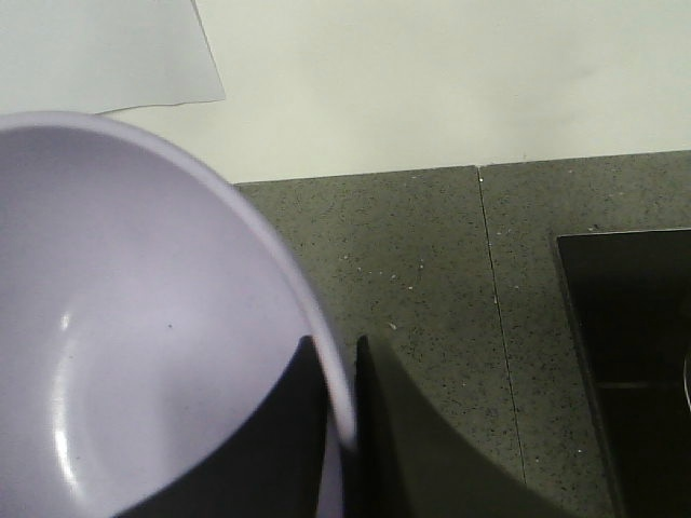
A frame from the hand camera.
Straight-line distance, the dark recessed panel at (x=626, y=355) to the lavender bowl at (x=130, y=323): 15.2 in.
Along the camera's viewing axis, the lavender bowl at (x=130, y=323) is 5.9 in out.
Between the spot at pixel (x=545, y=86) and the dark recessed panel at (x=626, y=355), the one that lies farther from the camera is the spot at pixel (x=545, y=86).
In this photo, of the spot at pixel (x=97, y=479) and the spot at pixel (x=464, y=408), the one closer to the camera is the spot at pixel (x=97, y=479).
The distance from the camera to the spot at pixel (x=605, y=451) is 15.1 in.
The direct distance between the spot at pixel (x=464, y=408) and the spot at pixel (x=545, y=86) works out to 11.9 in.
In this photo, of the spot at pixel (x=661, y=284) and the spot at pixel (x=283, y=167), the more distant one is the spot at pixel (x=283, y=167).
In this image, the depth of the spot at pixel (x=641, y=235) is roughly 19.0 in.
